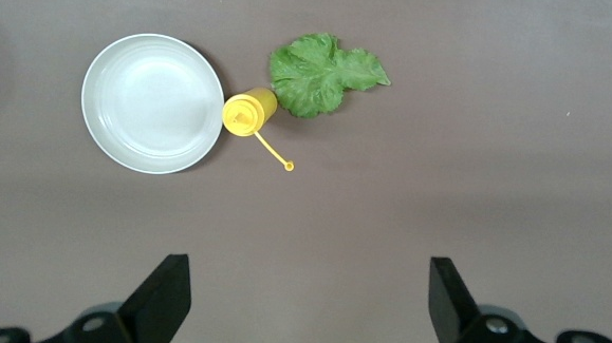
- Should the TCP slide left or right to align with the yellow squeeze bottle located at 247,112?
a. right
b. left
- b
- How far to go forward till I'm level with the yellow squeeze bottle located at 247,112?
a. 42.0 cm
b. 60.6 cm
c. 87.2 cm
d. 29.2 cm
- d
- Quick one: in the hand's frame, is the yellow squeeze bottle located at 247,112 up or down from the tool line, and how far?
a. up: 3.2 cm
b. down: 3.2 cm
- a
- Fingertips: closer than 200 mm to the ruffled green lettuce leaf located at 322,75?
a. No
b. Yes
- a
